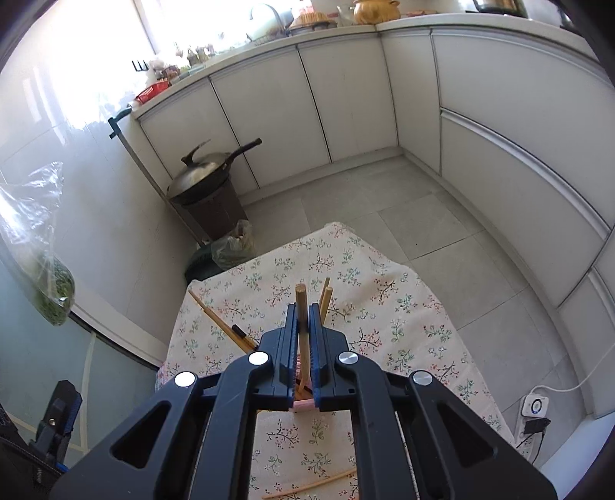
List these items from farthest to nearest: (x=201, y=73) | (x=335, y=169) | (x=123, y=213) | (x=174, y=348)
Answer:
(x=335, y=169), (x=201, y=73), (x=123, y=213), (x=174, y=348)

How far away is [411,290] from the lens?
41.6 cm

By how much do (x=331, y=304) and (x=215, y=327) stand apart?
26.0cm

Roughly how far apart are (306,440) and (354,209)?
0.914 m

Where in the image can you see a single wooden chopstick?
[302,304]

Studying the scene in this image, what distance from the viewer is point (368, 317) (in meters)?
0.413

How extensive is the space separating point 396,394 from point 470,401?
34.7 centimetres

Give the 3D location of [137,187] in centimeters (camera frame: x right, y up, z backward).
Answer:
(-67.6, 27.1, -76.4)

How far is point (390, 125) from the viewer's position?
3.505 feet

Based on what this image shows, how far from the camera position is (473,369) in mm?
282

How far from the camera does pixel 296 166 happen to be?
1.171 m

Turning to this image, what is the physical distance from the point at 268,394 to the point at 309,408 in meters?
0.313

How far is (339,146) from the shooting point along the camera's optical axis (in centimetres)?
112.6

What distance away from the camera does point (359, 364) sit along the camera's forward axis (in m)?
0.073

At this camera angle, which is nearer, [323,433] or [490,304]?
[323,433]

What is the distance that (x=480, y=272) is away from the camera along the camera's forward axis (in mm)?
641

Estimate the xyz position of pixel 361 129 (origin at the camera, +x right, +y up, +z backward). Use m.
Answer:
(0.292, 0.638, -1.070)

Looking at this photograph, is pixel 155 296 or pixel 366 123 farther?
pixel 366 123
